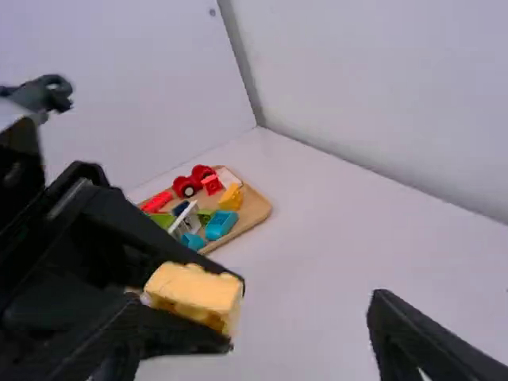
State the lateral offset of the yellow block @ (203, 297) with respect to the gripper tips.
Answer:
The lateral move that lines the hand up with the yellow block @ (203, 297) is 2 cm to the left.
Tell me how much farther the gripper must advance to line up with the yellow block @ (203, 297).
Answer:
To be level with the yellow block @ (203, 297), the gripper must still advance 2 cm.
